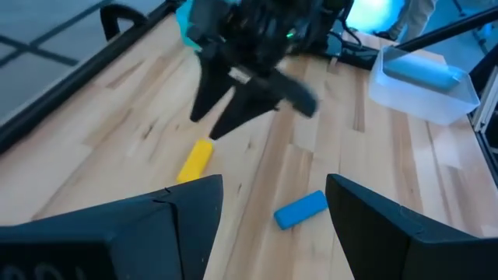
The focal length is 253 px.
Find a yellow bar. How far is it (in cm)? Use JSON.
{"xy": [195, 160], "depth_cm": 35.1}
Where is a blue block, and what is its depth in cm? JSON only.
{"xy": [301, 210], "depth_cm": 33.1}
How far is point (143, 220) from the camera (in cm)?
5.0
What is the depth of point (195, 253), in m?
0.07
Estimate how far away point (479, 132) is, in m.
0.52
